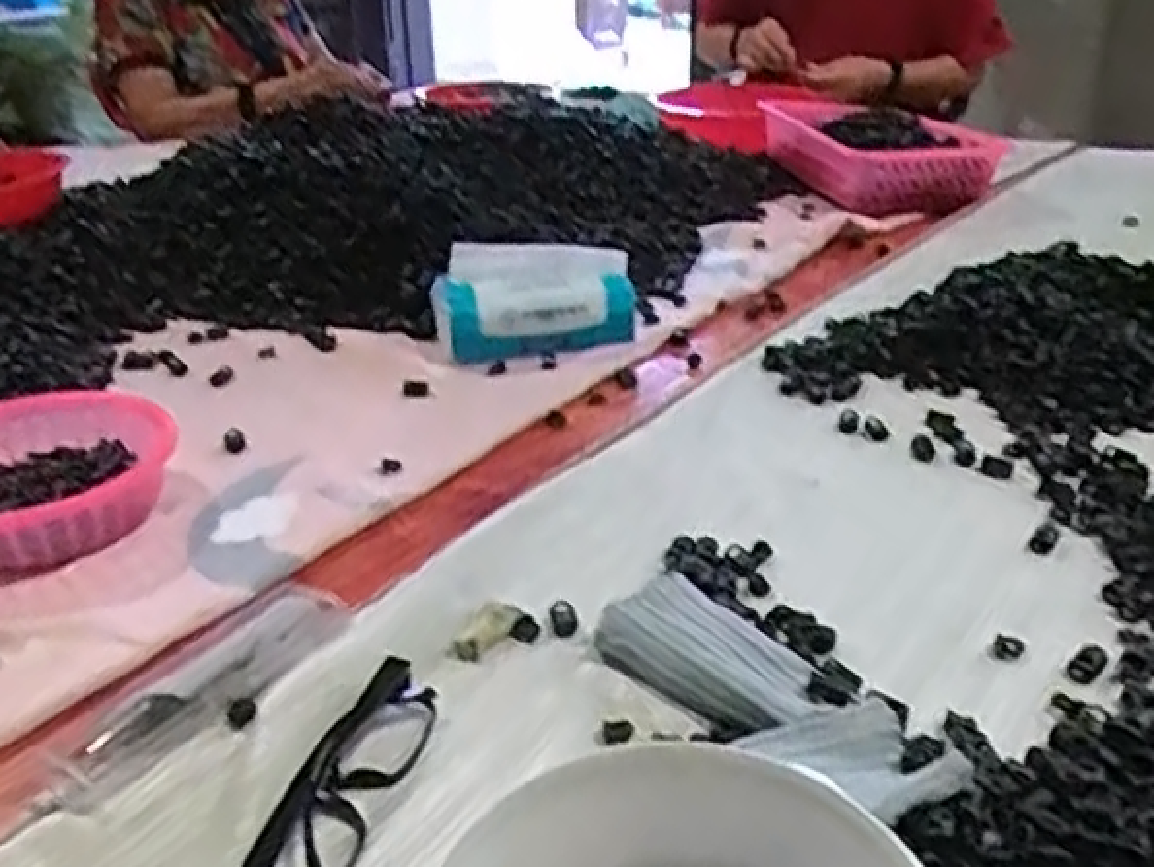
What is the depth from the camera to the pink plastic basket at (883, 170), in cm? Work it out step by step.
Edges: (759, 106), (1008, 150)
Physical span parallel to the image plane ≈ 31.0 cm
Span in the image = √((1008 - 759)² + (150 - 106)²) = 253 px
Focal length ≈ 1100 px
Distance from the camera = focal length × physical span / span in the image = 1100 × 31.0 / 253 = 134.8 cm
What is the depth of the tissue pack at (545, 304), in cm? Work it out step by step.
Edges: (429, 300), (637, 300)
Physical span parallel to the image plane ≈ 17.6 cm
Span in the image = 637 - 429 = 208 px
Distance from the camera = focal length × physical span / span in the image = 1100 × 17.6 / 208 = 93.1 cm
